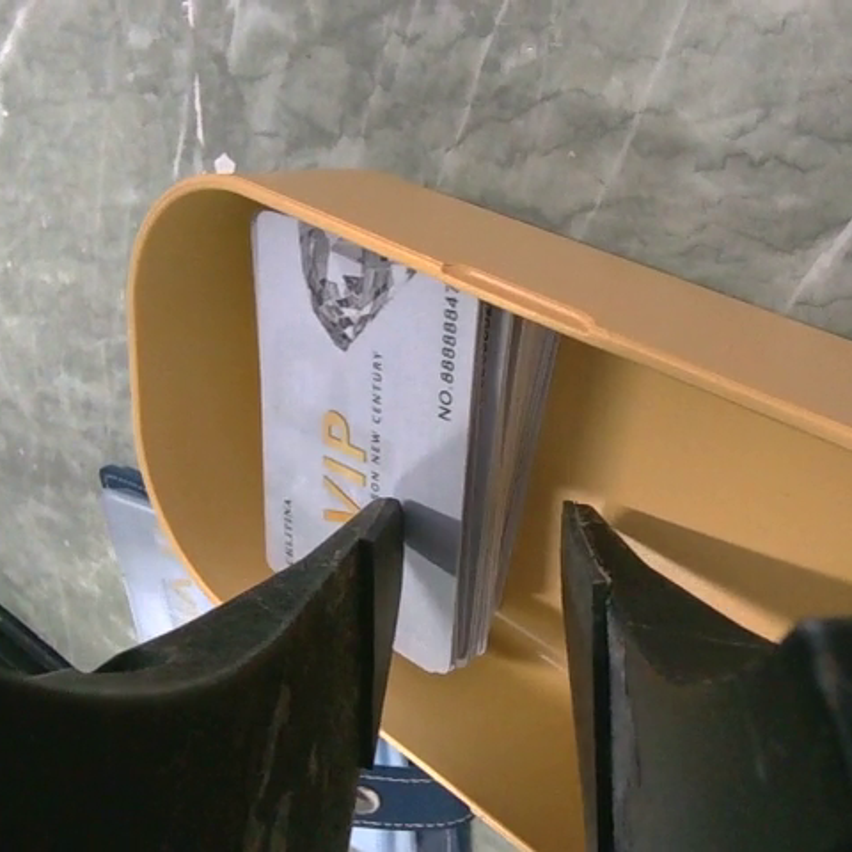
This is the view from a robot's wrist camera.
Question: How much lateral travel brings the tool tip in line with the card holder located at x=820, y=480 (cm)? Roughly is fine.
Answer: right by 6 centimeters

